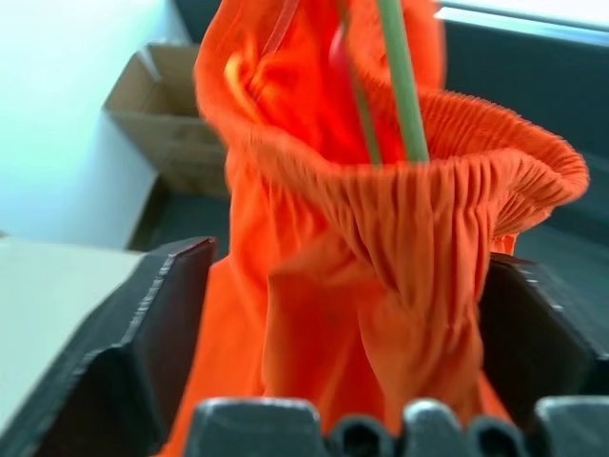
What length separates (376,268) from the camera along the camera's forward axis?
72 millimetres

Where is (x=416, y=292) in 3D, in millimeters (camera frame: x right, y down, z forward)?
(21, 12, 69)

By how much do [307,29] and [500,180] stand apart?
8.7cm

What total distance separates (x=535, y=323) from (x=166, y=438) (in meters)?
0.070

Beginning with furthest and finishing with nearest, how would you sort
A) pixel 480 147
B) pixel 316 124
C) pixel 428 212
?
pixel 316 124, pixel 480 147, pixel 428 212

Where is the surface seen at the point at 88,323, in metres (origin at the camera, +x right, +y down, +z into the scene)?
(-0.036, 0.016, 0.063)

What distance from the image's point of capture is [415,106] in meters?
0.074

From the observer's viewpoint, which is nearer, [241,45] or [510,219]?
[510,219]

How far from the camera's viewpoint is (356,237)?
0.071 meters

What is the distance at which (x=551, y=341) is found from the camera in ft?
0.210

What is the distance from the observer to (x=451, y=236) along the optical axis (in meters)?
0.065

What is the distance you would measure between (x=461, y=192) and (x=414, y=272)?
16 millimetres

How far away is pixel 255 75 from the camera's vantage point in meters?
0.123

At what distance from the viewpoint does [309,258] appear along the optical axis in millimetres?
95

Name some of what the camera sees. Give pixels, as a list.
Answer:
- wire hanger (400, 80)

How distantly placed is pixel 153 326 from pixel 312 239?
44 millimetres

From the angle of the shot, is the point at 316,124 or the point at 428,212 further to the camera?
the point at 316,124

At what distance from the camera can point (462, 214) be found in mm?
65
